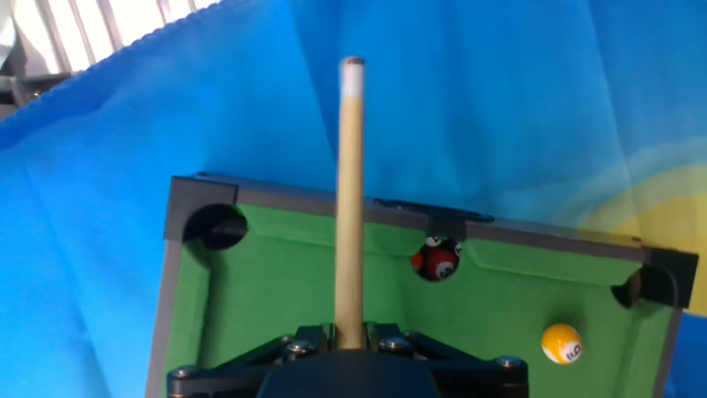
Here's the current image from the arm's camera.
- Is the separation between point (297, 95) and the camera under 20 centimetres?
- No
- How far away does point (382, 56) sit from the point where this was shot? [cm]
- That's 37.5 centimetres.
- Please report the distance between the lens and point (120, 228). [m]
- Approximately 0.370 metres.
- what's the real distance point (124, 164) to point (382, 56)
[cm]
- Looks like 20.6 centimetres.
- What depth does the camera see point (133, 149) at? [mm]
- I'd estimate 365 millimetres.
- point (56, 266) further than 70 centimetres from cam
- No
